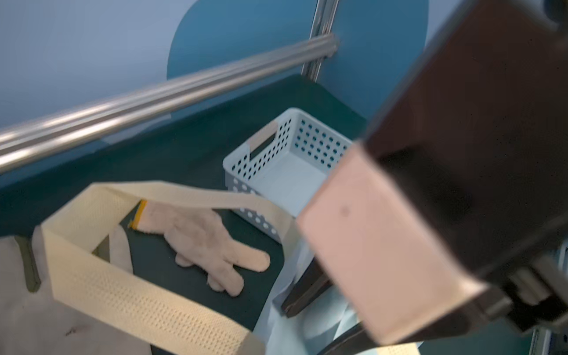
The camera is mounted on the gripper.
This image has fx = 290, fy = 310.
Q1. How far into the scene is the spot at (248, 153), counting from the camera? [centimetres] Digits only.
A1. 46.9

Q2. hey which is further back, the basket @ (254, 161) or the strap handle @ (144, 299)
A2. basket

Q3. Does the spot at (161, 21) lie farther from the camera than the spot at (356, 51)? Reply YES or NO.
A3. NO

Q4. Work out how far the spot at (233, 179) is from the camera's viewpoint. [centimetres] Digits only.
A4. 42.6

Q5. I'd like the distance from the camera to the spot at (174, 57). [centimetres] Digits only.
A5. 54.2

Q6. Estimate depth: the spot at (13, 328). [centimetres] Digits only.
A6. 30.0

